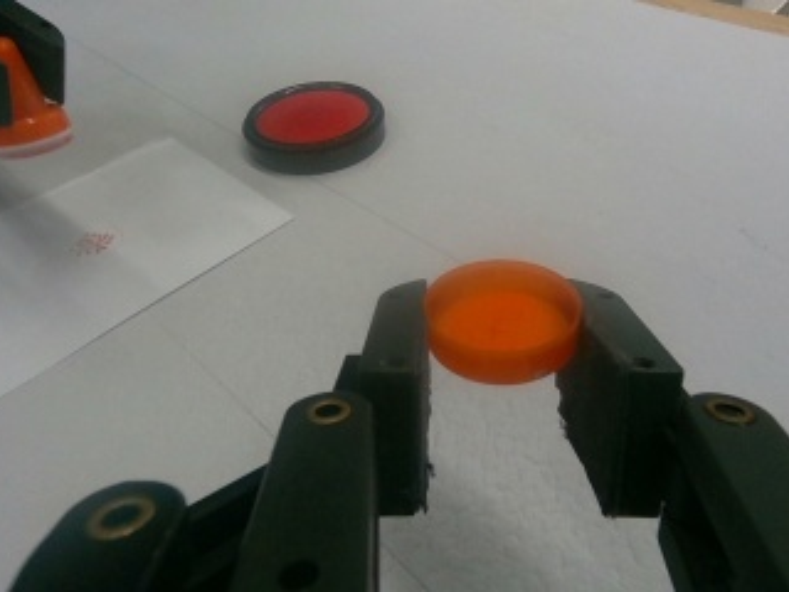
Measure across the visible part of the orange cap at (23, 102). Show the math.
Actual size ≈ 3.0 cm
Edges: (23, 60), (23, 154)
Apparent size = 154 - 60 = 94 px
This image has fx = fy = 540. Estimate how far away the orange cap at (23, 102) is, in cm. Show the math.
Distance = focal length × actual size / apparent size = 540 × 3.0 / 94 = 17.2 cm
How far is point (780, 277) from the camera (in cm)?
19.6
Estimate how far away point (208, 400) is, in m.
0.17
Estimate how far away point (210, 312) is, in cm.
19.2
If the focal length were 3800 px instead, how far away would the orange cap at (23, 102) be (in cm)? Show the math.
Distance = focal length × actual size / apparent size = 3800 × 3.0 / 94 = 121.3 cm
